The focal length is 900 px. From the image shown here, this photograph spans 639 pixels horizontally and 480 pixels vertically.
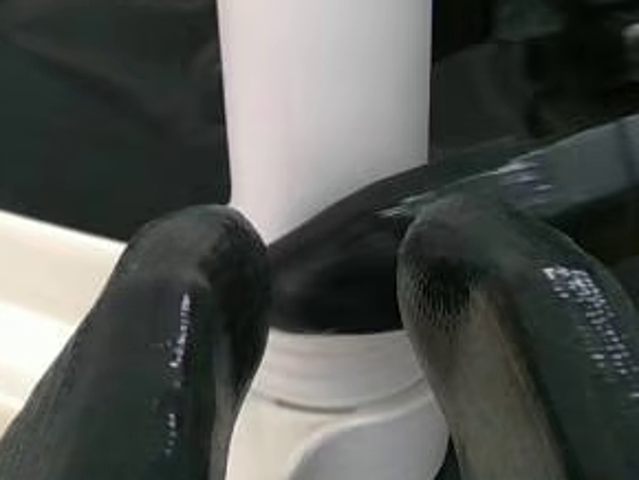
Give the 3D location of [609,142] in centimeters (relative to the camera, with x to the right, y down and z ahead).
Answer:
(4.7, -1.6, 14.7)

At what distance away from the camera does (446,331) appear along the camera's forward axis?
87mm

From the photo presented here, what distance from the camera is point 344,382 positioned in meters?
0.184

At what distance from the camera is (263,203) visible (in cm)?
17.3

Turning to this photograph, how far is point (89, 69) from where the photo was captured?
37.9 cm

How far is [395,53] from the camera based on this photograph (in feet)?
0.526

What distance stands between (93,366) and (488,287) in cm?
3.3

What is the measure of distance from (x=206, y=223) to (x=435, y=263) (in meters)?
0.024

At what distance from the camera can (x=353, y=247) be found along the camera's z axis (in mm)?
148

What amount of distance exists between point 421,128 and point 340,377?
2.07 inches

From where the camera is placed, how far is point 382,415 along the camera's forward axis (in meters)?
0.190

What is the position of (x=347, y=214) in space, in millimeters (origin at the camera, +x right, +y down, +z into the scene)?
(5, -5, 151)

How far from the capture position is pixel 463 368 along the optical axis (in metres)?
0.082

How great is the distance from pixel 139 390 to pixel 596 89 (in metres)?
0.130

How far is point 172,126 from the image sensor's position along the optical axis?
0.336 metres

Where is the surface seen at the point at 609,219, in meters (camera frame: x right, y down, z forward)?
(0.046, -0.004, 0.145)
